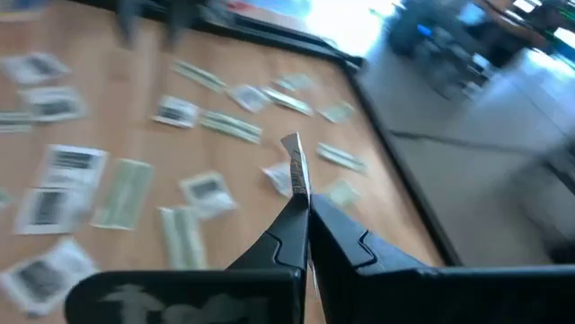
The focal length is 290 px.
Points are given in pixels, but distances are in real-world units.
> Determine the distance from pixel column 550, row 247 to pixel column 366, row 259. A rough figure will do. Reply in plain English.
The straight-line distance between pixel column 550, row 247 and pixel column 366, row 259 is 298 cm.
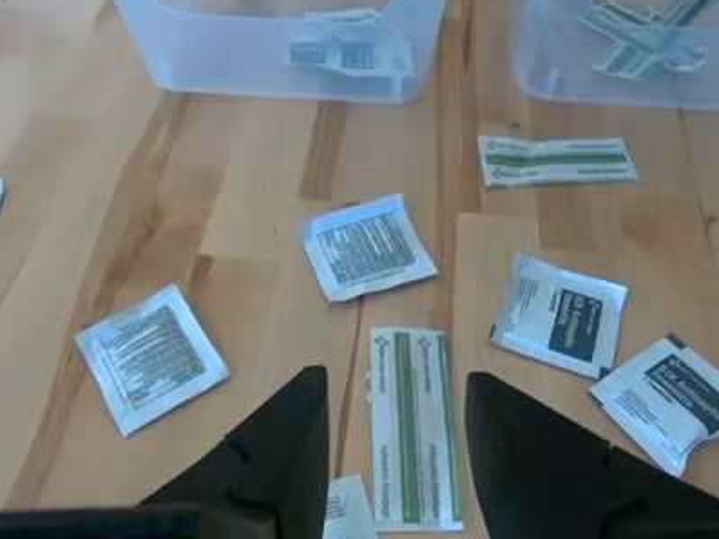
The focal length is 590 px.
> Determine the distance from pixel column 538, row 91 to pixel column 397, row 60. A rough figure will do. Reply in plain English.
The straight-line distance between pixel column 538, row 91 and pixel column 397, row 60 is 9 cm.
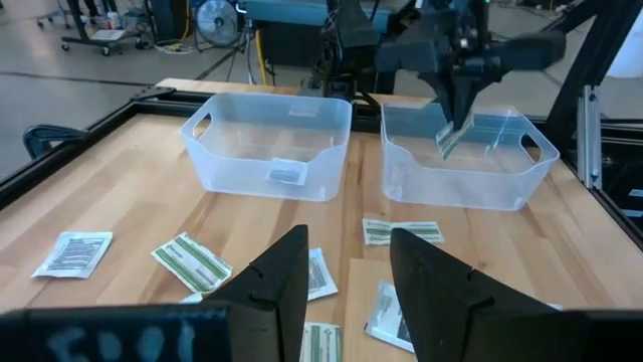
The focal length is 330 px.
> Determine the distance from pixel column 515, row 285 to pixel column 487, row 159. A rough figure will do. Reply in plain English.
The straight-line distance between pixel column 515, row 285 and pixel column 487, row 159 is 23 cm.
